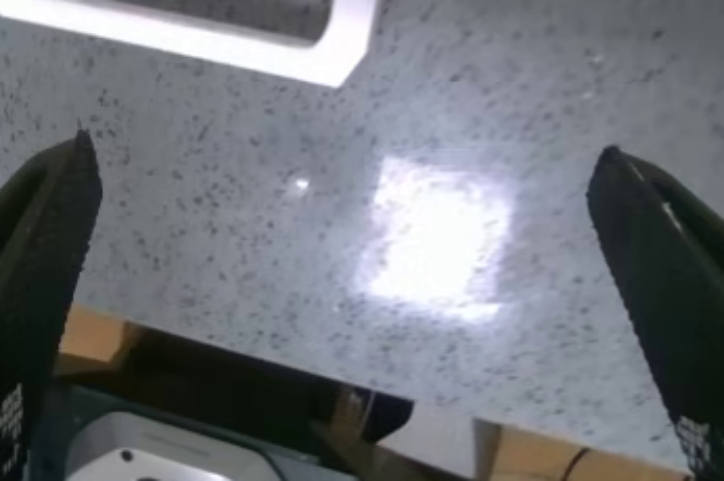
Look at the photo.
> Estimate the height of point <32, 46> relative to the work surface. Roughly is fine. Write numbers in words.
zero centimetres
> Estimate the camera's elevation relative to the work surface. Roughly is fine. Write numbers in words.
twenty-six centimetres
